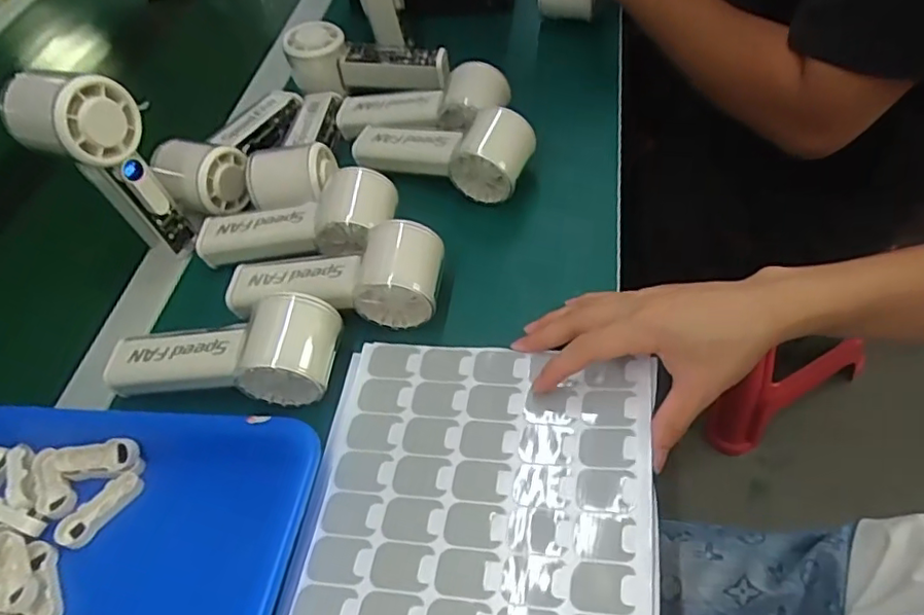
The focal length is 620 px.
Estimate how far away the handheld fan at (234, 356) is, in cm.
40.8
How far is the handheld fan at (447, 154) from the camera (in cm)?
52.0
